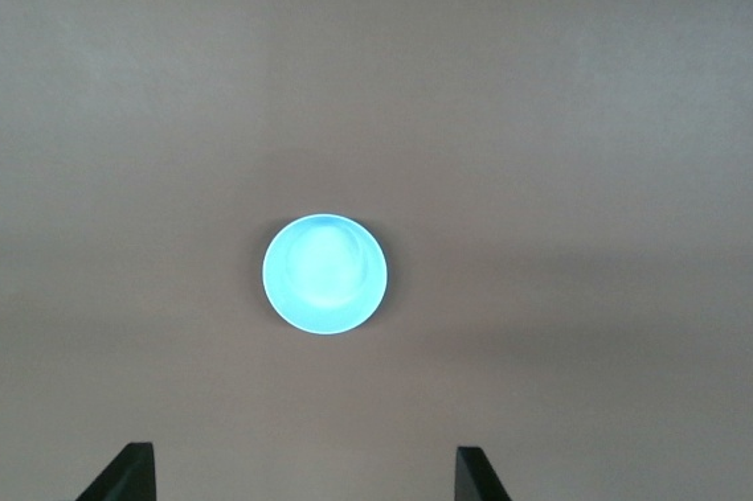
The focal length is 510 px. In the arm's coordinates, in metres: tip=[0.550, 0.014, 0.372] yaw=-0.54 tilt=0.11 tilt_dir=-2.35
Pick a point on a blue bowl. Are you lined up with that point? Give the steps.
Blue bowl: at (323, 262)
Going straight down, the gripper lands at: (339, 247)
Offset right in the picture ≈ -0.017 m
Offset up in the picture ≈ -0.016 m
Picture right, in the arm's axes = (cos(yaw), sin(yaw)) = (cos(-0.54), sin(-0.54)) = (0.858, -0.514)
Picture up, in the arm's axes = (-sin(yaw), cos(yaw)) = (0.514, 0.858)
Move = offset right · picture right + offset up · picture up = -0.017 · (0.858, -0.514) + (-0.016) · (0.514, 0.858) = (-0.023, -0.005) m
Target = tip + move = (0.550, 0.014) + (-0.023, -0.005) = (0.527, 0.009) m
Distance to move = √((-0.023)² + (-0.005)²) = 0.024 m
Lined up (within 0.02 m)? 0.024 ≥ 0.02, so no
